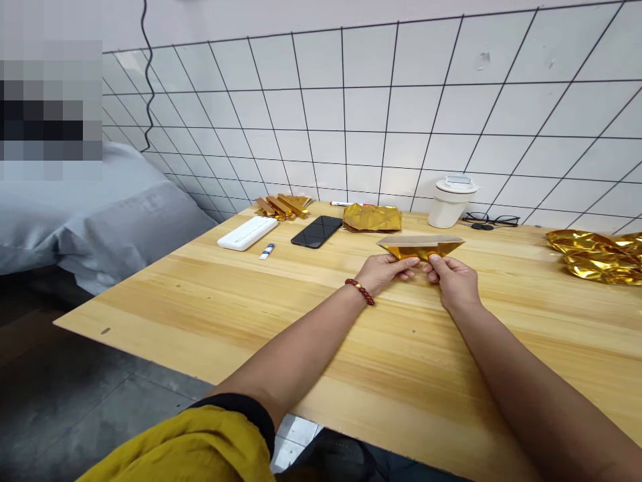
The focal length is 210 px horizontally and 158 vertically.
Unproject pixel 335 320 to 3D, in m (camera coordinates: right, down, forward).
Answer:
(0.022, 0.145, 0.291)

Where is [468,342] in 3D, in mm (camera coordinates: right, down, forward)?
(206, 188, 266)

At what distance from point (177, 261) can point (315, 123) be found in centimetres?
52.9

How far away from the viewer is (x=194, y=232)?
0.74 meters

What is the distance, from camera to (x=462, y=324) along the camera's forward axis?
10.84 inches

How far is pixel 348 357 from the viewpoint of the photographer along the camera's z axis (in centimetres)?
28.5

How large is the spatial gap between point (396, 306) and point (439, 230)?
328mm

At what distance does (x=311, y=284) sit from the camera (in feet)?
1.30

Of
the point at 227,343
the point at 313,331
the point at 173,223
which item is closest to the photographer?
the point at 313,331

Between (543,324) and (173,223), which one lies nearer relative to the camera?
(543,324)

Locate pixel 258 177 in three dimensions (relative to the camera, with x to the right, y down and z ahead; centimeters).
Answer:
(-20.1, -27.7, 73.9)

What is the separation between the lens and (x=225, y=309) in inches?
15.11

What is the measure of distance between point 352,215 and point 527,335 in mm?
477

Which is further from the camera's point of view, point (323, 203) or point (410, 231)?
point (323, 203)

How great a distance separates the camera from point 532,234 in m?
0.47

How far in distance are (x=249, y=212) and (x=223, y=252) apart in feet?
0.74

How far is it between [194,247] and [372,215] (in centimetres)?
45.5

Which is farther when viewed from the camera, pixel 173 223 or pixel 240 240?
pixel 173 223

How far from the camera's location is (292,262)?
0.46 metres

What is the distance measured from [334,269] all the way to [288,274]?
9.1cm

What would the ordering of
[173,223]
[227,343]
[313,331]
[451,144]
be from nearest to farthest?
1. [313,331]
2. [227,343]
3. [451,144]
4. [173,223]

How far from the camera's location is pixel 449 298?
0.29m

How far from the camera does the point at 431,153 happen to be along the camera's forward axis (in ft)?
1.54
